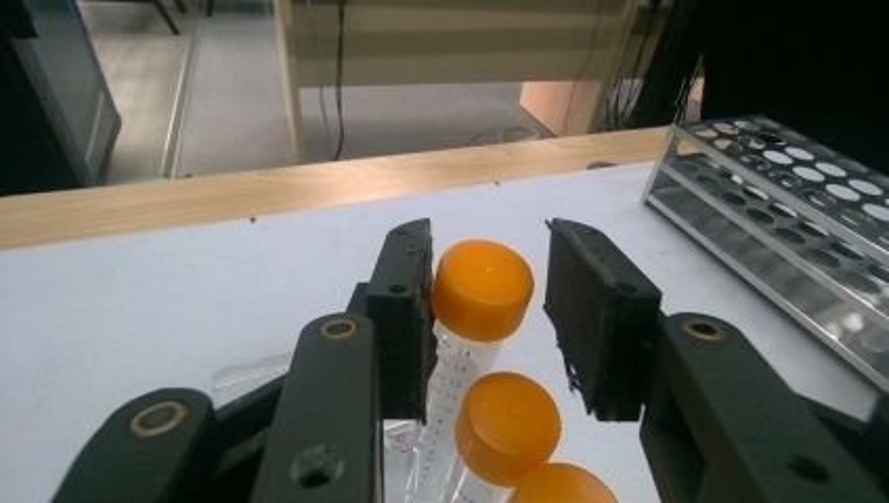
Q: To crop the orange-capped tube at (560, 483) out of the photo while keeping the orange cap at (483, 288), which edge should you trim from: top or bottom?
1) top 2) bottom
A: 2
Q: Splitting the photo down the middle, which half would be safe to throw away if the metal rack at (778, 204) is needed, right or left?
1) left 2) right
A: 1
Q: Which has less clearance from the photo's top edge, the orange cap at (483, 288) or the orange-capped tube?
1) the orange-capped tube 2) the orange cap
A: 2
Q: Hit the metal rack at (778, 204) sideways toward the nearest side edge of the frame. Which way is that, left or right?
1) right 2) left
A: 1
